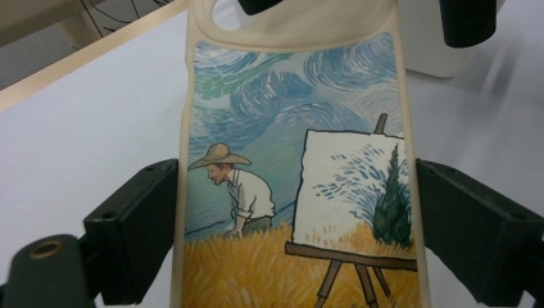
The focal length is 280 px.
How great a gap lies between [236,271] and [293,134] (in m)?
0.04

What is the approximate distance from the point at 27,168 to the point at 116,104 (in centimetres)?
9.7

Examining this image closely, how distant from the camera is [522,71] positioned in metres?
0.27

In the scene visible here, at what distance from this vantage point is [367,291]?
7.5 cm

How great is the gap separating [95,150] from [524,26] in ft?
1.55

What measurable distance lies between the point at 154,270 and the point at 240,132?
0.147ft

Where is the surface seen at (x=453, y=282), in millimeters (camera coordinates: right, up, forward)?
(103, -73, 156)

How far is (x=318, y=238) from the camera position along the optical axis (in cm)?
7.9

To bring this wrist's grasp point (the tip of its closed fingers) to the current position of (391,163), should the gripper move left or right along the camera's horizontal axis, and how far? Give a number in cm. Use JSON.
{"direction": "right", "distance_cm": 2.6}

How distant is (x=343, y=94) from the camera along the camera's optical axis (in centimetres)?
8.8

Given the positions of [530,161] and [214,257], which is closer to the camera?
[214,257]

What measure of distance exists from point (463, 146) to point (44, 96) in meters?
0.43

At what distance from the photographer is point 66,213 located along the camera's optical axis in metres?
0.21

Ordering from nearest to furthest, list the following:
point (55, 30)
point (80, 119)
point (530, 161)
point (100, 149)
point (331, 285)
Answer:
point (331, 285)
point (530, 161)
point (100, 149)
point (80, 119)
point (55, 30)

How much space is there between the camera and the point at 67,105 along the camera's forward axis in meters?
0.30

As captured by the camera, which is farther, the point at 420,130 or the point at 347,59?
the point at 420,130

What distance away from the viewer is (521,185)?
0.19 metres

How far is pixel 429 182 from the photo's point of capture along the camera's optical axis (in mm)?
80

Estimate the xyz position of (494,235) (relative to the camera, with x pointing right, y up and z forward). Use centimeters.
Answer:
(4.9, -1.8, 6.0)

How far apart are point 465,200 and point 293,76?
59 millimetres

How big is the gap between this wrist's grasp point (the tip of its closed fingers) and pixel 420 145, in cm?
15.3

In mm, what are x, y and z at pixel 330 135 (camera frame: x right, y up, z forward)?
(18, 6, 85)

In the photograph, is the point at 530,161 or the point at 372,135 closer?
the point at 372,135

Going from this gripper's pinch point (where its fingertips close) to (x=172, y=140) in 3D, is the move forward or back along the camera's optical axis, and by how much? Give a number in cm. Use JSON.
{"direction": "forward", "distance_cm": 14.0}

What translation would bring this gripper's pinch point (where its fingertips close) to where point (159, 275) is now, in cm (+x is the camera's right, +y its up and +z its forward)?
(-8.2, -7.0, 6.4)

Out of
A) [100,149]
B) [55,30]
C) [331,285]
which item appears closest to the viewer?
[331,285]

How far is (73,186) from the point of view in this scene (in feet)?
0.75
